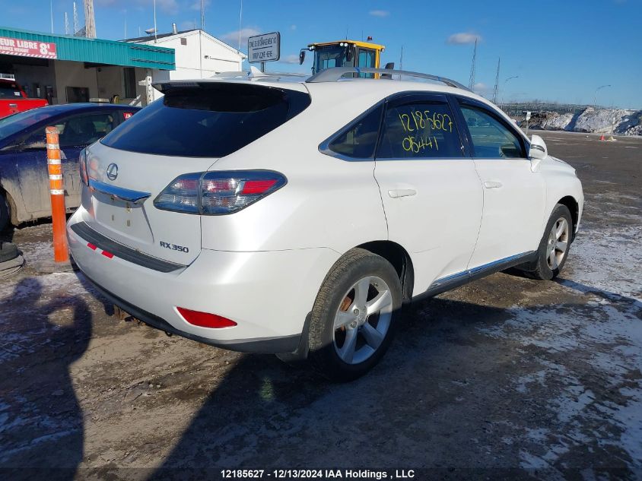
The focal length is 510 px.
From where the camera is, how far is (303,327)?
266 cm

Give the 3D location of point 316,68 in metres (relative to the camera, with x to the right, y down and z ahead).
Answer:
(-0.17, -6.10, 18.08)

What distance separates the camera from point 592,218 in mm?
8317

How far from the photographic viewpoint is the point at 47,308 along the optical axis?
13.1ft

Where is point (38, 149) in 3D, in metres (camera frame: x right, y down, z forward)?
(-3.31, -1.07, 5.98)

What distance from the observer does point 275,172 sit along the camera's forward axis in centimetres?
250

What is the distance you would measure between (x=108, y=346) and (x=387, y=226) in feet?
6.74

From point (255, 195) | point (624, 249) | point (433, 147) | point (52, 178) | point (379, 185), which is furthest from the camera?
point (624, 249)

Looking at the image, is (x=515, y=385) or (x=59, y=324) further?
(x=59, y=324)

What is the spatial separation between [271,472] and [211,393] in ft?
2.41

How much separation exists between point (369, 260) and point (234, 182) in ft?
3.05

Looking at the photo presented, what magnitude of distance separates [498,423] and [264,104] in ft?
6.99

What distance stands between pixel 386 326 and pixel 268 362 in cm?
79

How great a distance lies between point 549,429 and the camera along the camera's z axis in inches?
105

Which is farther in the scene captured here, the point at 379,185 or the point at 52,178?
the point at 52,178

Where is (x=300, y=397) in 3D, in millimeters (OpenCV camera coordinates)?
(-119, 897, 2902)

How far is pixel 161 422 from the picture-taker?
2635mm

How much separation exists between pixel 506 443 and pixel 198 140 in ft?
7.27

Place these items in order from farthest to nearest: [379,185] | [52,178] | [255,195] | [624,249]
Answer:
[624,249]
[52,178]
[379,185]
[255,195]

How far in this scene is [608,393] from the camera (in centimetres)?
305

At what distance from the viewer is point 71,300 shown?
164 inches

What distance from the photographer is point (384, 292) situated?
3148 mm
